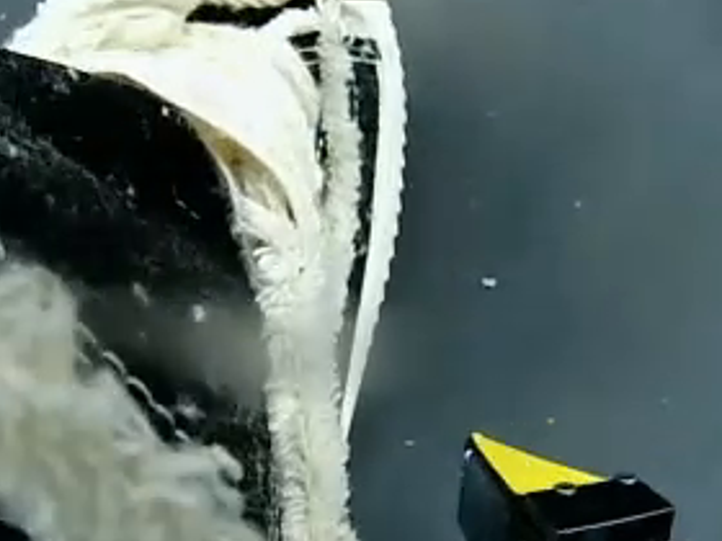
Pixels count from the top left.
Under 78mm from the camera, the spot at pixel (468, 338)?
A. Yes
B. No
B.
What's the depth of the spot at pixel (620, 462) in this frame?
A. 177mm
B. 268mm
A.
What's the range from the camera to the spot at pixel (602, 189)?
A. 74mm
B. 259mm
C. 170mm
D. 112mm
C.
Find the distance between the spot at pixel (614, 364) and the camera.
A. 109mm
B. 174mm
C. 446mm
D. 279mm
B.
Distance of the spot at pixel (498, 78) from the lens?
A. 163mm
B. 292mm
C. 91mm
A.
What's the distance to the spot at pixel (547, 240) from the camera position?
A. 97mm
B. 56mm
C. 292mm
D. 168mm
D.
